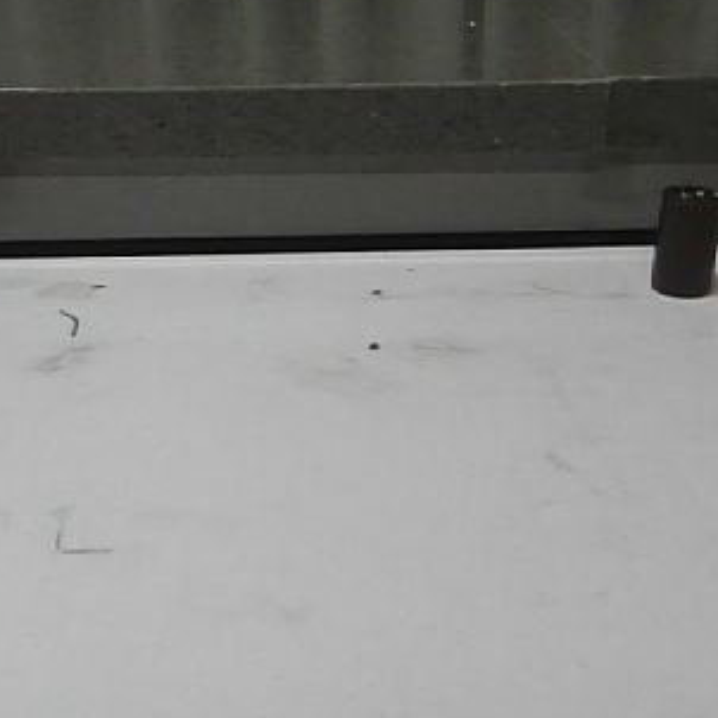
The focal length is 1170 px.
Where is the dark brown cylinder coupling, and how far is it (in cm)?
(685, 246), 57.8 cm
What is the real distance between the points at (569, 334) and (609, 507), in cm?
14.8
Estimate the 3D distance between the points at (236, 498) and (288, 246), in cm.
26.1
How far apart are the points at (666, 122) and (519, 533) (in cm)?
30.8
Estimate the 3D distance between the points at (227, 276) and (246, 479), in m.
0.208
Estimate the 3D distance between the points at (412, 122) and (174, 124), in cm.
12.6
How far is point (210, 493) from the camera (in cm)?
43.8
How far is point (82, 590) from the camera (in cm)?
38.4
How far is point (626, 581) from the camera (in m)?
0.384
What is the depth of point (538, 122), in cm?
61.9
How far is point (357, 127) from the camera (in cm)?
62.5
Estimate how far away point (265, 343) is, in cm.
55.5
